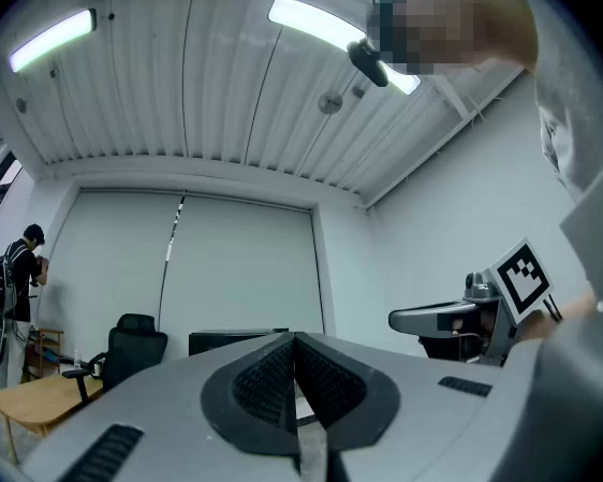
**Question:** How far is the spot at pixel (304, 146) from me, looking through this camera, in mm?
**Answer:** Roughly 1845 mm from the viewpoint.

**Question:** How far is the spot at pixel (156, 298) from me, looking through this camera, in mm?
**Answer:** Roughly 1167 mm from the viewpoint.

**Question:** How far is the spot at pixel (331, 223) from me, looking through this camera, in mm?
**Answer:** Roughly 2177 mm from the viewpoint.

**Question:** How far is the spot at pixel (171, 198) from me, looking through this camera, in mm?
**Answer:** Roughly 1649 mm from the viewpoint.

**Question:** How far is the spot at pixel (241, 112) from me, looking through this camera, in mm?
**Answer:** Roughly 1361 mm from the viewpoint.

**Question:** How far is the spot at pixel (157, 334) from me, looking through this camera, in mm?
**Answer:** Roughly 917 mm from the viewpoint.

